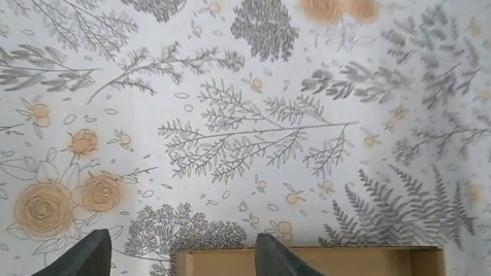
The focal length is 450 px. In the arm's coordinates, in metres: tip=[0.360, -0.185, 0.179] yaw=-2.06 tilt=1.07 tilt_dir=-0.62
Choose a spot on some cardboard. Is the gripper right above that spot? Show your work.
Cardboard: at (394, 274)
Where the gripper would land: (135, 255)
Gap right in the picture ≈ 0.209 m
Gap up in the picture ≈ -0.014 m
Picture right, in the arm's axes = (cos(yaw), sin(yaw)) = (cos(-2.06), sin(-2.06)) = (-0.470, -0.883)
Picture up, in the arm's axes = (-sin(yaw), cos(yaw)) = (0.883, -0.470)
Move = gap right * picture right + gap up * picture up = 0.209 * (-0.470, -0.883) + (-0.014) * (0.883, -0.470) = (-0.111, -0.178) m
Target = tip + move = (0.360, -0.185) + (-0.111, -0.178) = (0.249, -0.363) m
Distance to move = sqrt((-0.111)^2 + (-0.178)^2) = 0.210 m
Lined up (within 0.02 m)? 0.210 >= 0.02, so no
